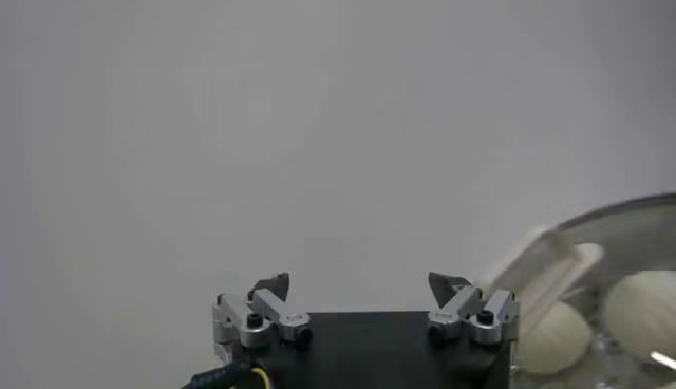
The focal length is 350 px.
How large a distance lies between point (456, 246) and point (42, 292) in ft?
2.252

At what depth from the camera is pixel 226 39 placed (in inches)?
23.66

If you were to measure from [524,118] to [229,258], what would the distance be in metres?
0.609

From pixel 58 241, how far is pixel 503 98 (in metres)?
0.818

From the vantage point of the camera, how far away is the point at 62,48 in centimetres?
56.0

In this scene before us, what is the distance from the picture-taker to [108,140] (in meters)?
0.561

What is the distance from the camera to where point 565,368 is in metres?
0.310

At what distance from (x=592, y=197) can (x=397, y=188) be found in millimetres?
404

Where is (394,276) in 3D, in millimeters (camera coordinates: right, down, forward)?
(93, 137, 607)

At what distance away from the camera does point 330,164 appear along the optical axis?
0.607 metres

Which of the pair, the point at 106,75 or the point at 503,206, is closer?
the point at 106,75

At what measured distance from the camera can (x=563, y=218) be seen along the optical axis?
66.9cm

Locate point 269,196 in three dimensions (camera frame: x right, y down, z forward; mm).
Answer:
(-121, -3, 588)

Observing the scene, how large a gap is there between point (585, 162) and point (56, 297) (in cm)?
97.8

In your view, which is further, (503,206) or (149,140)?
(503,206)

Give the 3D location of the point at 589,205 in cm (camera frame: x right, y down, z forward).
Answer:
(49.1, 1.5, 67.8)

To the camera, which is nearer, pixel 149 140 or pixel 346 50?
pixel 149 140

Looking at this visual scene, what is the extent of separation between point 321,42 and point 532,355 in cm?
56.7

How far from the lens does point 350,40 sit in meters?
0.634

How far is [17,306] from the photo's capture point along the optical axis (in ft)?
1.752

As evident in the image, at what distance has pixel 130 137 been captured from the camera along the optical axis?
566mm
